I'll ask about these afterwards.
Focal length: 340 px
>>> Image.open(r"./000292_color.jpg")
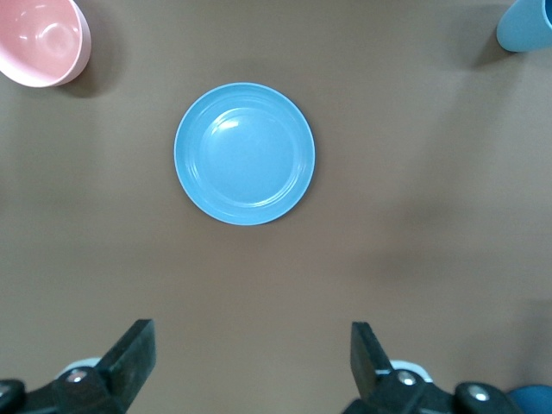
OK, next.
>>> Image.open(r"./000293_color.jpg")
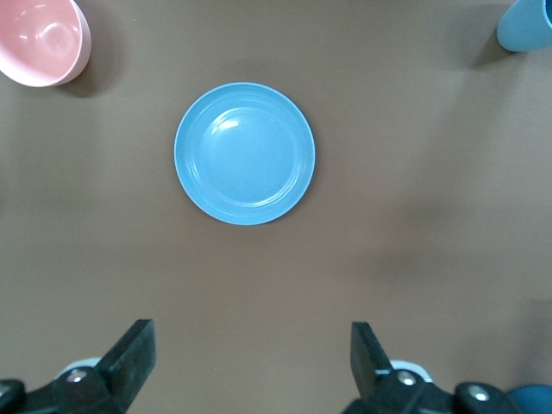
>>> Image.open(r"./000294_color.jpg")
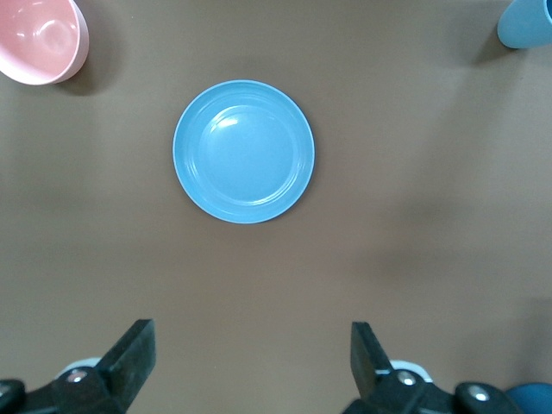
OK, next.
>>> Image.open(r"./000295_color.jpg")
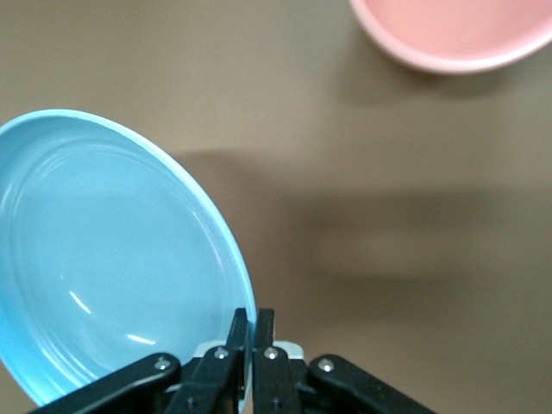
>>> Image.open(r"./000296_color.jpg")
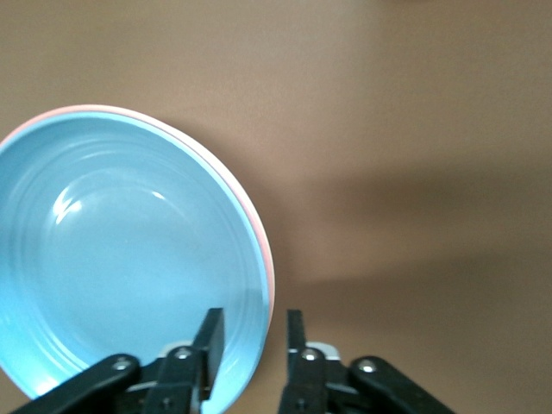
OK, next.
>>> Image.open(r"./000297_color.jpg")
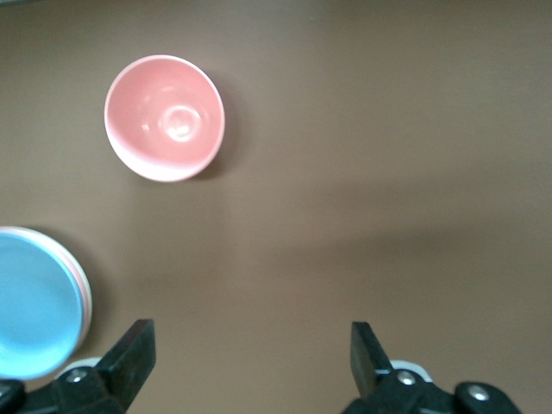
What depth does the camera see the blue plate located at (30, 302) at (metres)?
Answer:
Close to 0.455 meters.
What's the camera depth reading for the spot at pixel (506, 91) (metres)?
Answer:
0.399 meters, roughly.
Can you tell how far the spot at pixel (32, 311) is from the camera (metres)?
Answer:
Estimated at 0.457 meters.
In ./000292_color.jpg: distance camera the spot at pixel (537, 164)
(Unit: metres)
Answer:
I'd estimate 0.468 meters.
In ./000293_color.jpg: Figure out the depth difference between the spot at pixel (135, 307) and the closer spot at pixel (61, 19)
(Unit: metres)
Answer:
0.099 meters farther.
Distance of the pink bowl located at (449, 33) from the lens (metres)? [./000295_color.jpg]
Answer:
I'd estimate 0.214 meters.
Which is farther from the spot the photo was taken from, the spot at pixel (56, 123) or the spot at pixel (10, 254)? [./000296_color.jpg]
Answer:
The spot at pixel (10, 254), I'd say.
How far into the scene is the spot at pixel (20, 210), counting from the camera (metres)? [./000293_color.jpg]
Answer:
Looks like 0.533 meters.
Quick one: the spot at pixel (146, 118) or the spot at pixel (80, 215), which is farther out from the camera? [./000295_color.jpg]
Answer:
The spot at pixel (146, 118) is farther.
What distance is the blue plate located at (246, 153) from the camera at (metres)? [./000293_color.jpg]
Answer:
Close to 0.485 meters.
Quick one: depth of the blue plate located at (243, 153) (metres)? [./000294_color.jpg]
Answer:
0.484 meters or so.
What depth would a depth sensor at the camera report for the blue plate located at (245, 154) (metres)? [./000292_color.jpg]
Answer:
0.486 meters or so.
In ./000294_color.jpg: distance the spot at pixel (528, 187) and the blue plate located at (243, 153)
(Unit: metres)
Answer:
About 0.412 meters.
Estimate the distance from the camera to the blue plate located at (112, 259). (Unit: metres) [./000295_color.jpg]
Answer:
It's 0.181 meters away.
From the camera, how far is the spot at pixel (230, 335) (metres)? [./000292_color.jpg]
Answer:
Roughly 0.552 meters.
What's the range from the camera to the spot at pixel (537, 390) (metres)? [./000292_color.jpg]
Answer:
Approximately 0.524 meters.
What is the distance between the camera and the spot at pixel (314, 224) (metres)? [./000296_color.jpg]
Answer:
Maybe 0.209 meters.
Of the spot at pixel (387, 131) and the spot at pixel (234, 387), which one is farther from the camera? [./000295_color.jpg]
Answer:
I'd go with the spot at pixel (387, 131).
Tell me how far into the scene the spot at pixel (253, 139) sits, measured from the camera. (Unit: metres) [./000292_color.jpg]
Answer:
Around 0.481 meters.
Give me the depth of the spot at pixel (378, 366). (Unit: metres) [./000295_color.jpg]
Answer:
0.271 meters, roughly.
